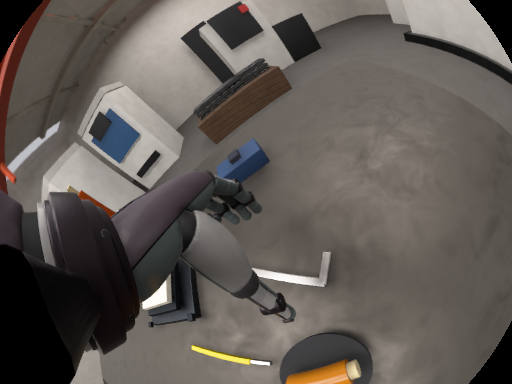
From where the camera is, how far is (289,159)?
0.359 meters

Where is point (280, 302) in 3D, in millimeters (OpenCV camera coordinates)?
(19, 85, 113)

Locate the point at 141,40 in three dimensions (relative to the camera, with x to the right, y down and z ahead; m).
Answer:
(-4.128, -5.461, 3.483)

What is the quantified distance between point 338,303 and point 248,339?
149mm

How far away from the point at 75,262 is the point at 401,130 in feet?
1.313

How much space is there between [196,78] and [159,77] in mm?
1462

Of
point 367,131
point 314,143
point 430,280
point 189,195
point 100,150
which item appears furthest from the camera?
point 100,150

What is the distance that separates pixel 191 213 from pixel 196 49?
262.76 inches

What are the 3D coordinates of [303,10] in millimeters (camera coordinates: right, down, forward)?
(1912, -7308, 3970)

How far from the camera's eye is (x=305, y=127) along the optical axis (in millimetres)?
384

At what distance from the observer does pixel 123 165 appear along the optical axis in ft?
11.185

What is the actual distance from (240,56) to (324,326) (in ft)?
13.637

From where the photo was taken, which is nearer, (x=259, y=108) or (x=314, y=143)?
(x=314, y=143)

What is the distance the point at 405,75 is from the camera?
0.268m

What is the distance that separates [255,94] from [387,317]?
110.77 inches

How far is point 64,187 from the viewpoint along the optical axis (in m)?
1.906

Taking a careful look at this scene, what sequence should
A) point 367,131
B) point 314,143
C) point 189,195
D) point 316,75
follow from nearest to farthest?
point 189,195
point 367,131
point 314,143
point 316,75

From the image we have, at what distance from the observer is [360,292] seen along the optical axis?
162 mm

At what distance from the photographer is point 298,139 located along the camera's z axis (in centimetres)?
37.6

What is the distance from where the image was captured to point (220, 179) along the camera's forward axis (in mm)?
143

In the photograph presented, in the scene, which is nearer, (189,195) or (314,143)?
(189,195)

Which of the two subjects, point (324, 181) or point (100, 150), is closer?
point (324, 181)

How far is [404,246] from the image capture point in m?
0.155
